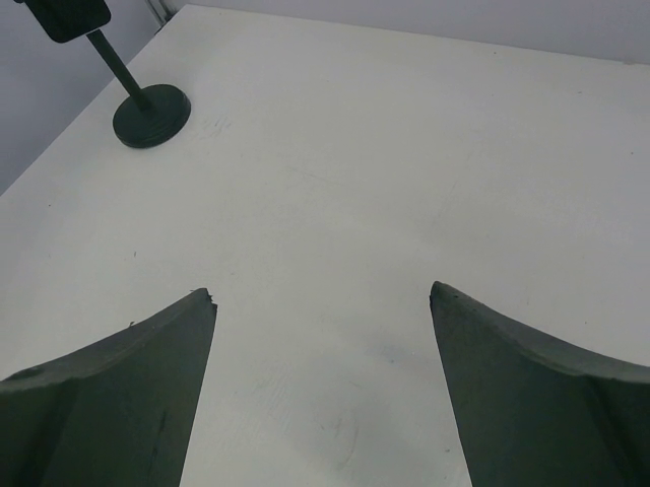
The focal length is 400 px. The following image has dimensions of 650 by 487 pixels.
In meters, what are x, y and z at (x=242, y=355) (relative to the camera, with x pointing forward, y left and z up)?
(0.368, 0.078, -0.099)

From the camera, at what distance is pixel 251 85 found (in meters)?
0.554

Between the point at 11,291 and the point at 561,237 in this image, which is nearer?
the point at 561,237

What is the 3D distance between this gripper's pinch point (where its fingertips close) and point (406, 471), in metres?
0.217

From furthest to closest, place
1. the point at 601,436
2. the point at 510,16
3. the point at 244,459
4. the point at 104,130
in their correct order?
the point at 104,130, the point at 510,16, the point at 244,459, the point at 601,436

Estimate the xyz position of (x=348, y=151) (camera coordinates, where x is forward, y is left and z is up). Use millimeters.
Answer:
(454, -26, 112)

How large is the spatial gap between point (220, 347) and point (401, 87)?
365 mm

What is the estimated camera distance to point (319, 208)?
16.80 inches

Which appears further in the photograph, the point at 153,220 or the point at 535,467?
the point at 153,220

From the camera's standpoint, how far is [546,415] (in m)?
0.072

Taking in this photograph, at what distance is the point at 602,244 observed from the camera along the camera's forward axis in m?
0.338

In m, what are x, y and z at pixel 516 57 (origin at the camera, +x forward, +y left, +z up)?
(0.462, -0.224, 0.226)

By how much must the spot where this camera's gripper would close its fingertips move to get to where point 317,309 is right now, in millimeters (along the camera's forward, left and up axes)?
(223, 7, -40)

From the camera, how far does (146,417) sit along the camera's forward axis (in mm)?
93

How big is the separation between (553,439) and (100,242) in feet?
1.707

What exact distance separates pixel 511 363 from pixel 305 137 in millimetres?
433

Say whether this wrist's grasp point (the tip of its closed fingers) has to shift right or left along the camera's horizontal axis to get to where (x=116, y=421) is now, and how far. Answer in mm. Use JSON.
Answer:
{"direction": "left", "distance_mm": 41}

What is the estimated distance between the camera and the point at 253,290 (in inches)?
15.68

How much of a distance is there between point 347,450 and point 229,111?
0.443 m

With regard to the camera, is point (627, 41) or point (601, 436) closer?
point (601, 436)

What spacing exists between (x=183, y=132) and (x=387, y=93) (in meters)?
0.279

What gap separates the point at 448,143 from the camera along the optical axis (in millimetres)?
427

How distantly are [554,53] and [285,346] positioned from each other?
444mm

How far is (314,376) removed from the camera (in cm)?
34.4

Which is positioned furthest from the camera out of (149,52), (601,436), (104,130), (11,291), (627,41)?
(149,52)

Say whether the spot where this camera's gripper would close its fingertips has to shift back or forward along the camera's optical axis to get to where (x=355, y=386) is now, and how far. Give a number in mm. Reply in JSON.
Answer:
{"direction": "forward", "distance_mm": 182}

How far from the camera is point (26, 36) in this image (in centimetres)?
59.3
